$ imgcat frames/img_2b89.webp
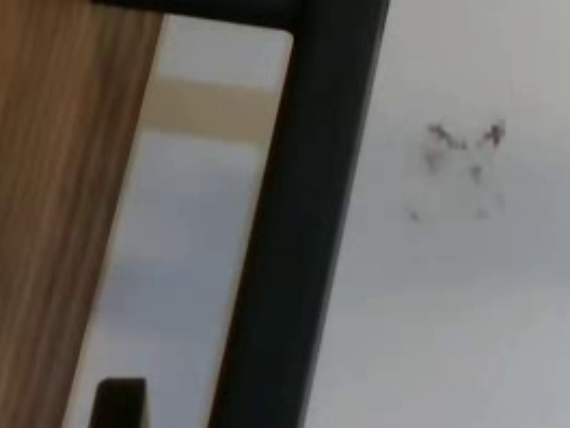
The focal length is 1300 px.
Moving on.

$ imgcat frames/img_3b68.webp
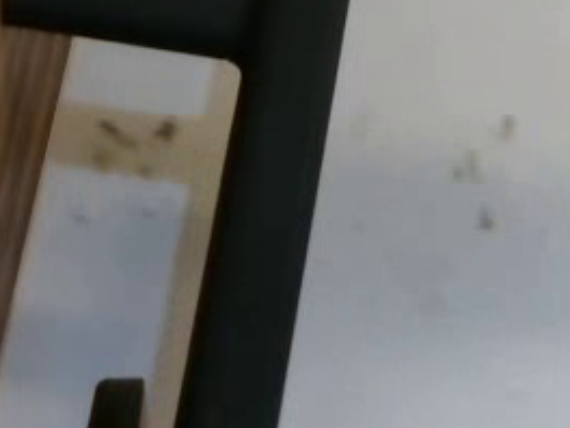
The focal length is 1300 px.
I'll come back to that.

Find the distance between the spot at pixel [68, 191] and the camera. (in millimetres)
274 mm.

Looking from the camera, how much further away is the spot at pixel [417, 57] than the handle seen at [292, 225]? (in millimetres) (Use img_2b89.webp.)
88 mm.

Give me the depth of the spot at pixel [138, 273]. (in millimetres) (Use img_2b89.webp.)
303 mm.

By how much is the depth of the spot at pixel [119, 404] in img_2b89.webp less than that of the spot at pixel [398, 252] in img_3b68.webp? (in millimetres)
106 mm.

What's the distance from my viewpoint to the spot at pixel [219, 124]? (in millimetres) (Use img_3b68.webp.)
277 mm.

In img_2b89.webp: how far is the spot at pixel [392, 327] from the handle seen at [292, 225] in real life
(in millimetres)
77 mm.

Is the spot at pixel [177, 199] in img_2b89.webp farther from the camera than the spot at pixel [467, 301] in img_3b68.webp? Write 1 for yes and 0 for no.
1

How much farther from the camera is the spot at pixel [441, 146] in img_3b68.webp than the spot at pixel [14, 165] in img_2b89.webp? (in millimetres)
46 mm.

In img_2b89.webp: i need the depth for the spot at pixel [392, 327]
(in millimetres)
291 mm.

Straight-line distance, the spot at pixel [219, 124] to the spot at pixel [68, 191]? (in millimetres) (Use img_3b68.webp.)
35 mm.

